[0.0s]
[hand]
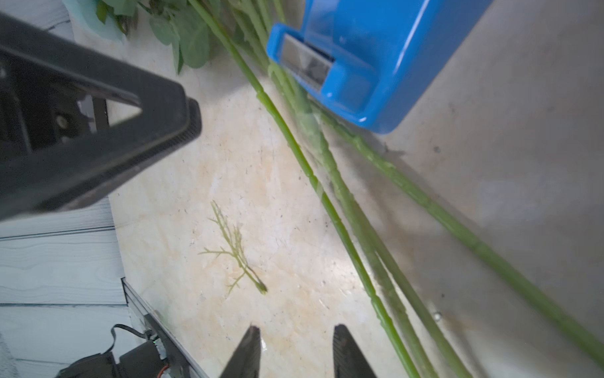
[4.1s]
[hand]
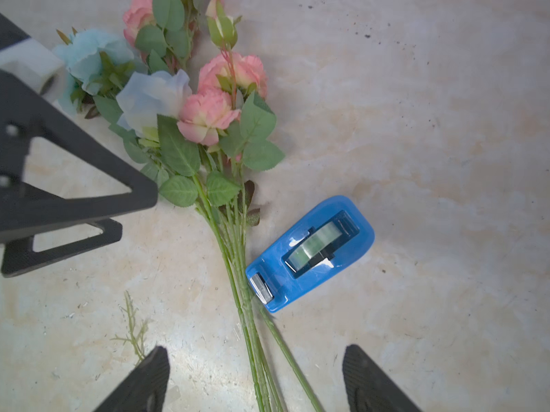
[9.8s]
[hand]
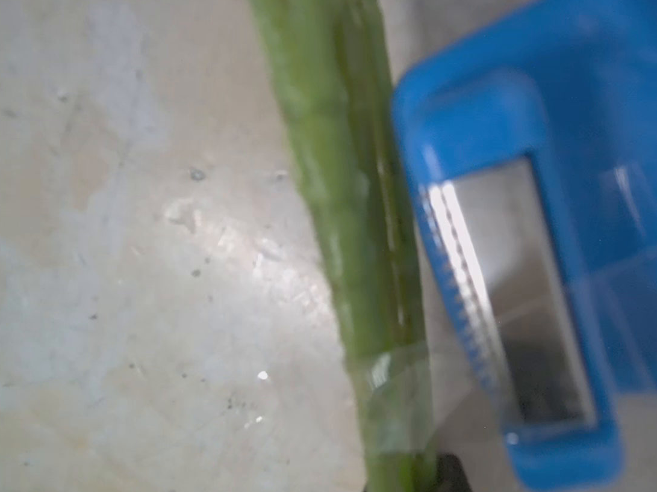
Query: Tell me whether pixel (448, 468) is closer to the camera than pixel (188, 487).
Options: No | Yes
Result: Yes
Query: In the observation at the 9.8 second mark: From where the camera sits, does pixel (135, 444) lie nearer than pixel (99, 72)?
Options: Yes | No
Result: No
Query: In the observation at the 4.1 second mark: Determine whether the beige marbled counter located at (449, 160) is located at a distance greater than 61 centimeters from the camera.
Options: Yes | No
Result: No
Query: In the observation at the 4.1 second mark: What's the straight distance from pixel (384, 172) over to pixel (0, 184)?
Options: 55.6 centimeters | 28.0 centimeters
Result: 28.0 centimeters
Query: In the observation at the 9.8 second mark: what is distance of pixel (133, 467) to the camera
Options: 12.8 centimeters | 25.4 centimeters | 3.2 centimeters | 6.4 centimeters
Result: 12.8 centimeters
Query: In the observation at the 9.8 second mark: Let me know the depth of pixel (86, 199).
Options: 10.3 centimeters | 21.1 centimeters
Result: 10.3 centimeters
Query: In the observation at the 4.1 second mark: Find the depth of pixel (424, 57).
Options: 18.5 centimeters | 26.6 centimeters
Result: 26.6 centimeters
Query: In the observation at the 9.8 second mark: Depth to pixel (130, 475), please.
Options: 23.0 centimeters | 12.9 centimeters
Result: 12.9 centimeters
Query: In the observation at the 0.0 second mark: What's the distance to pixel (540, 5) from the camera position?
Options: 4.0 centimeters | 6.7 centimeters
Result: 6.7 centimeters
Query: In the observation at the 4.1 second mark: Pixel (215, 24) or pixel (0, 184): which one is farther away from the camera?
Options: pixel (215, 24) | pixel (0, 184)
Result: pixel (215, 24)
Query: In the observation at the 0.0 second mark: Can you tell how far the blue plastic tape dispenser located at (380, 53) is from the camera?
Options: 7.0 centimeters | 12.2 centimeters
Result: 7.0 centimeters
